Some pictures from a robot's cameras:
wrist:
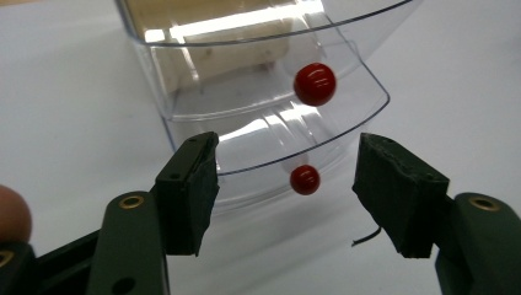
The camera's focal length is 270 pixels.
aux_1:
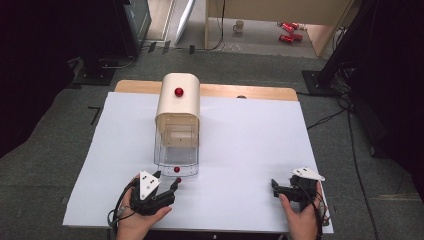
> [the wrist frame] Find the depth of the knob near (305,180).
Approx. 148mm
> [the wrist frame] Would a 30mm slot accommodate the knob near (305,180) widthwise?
Yes
